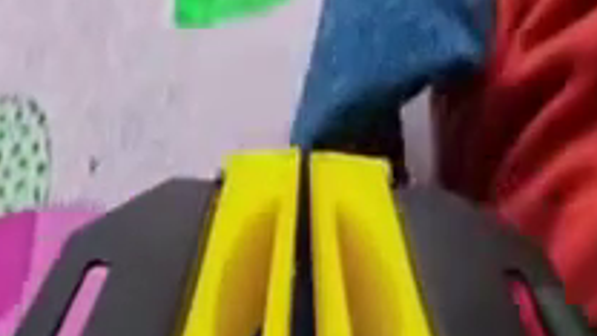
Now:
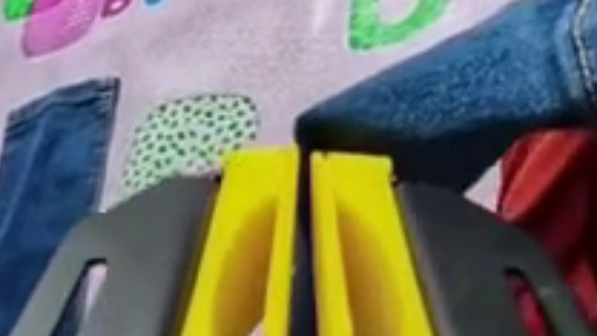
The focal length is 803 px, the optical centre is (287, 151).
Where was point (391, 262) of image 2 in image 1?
moved
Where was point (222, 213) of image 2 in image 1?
moved
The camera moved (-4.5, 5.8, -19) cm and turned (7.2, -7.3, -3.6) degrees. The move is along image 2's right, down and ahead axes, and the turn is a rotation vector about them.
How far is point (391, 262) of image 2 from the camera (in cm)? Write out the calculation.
Same point in image 1: it moved, so can't triangulate
Depth: about 9.6 cm
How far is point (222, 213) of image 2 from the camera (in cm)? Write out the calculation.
Same point in image 1: it moved, so can't triangulate
Depth: about 10.4 cm
